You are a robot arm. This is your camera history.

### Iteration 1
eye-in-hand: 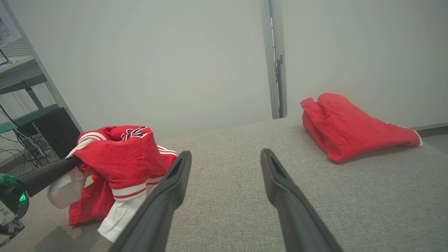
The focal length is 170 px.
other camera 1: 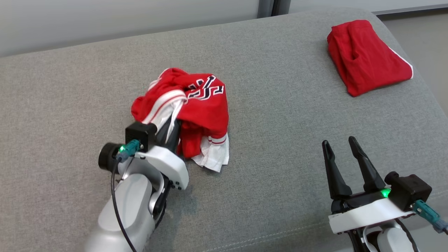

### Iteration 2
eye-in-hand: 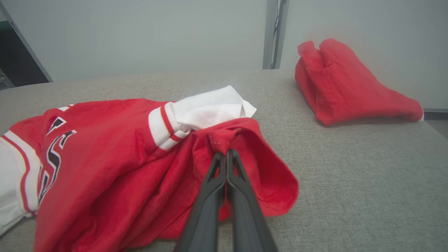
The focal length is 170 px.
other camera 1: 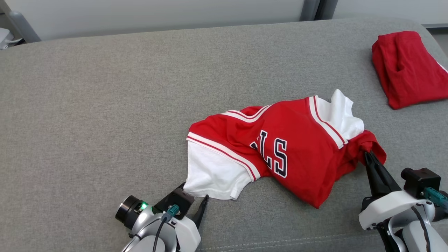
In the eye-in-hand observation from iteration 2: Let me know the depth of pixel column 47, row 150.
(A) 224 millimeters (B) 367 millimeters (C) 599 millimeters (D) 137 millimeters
(D)
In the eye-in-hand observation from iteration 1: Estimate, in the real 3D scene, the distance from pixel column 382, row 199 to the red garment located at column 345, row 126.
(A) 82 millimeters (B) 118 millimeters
(B)
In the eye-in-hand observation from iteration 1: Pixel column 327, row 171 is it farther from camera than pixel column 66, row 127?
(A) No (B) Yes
(A)
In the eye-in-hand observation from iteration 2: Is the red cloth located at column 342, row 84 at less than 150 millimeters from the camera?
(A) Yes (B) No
(B)
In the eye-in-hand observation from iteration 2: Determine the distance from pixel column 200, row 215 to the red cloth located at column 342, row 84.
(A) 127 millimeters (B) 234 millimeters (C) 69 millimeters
(B)
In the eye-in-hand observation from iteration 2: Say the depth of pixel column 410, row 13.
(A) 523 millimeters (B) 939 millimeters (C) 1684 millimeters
(A)
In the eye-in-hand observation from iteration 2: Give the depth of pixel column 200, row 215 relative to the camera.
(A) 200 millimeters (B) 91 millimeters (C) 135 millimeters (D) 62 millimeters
(D)
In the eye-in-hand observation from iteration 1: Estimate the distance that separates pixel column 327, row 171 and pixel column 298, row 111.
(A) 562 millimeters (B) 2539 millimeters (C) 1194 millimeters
(A)
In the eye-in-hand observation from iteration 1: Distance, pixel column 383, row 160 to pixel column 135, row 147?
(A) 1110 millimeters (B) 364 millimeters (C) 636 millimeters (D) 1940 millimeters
(B)
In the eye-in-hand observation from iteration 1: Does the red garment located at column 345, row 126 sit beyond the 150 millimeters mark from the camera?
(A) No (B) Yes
(B)
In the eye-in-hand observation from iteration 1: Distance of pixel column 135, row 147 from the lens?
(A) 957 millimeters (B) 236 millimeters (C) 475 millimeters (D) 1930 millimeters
(B)
